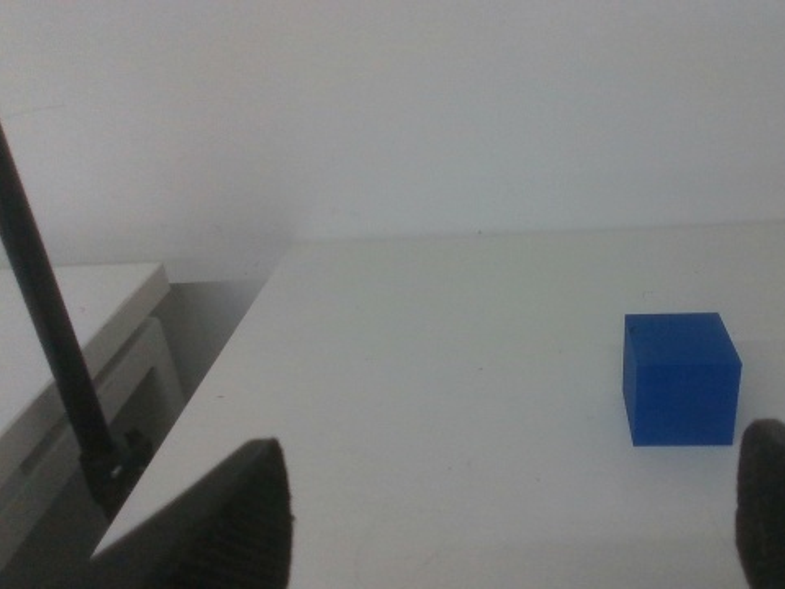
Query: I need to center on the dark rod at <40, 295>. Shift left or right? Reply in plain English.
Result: From what I can see, left.
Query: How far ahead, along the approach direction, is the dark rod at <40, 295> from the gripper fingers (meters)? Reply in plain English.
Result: Approx. 0.292 meters.
